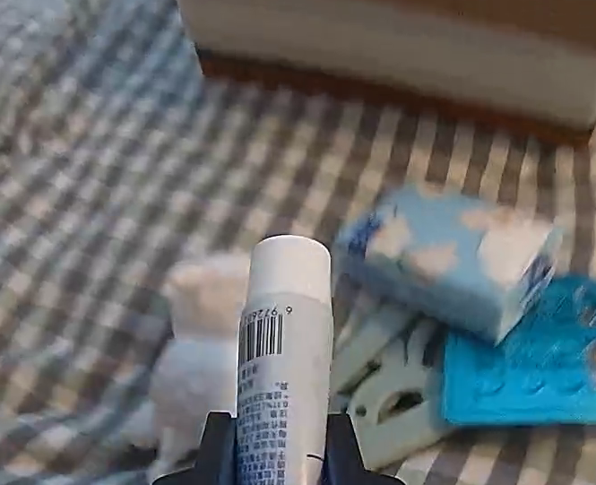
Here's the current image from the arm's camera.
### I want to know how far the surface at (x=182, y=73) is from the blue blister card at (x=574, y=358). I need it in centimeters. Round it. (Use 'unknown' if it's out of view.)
25

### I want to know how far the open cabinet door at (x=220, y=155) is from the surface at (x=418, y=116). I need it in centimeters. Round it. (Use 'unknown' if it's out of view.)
unknown

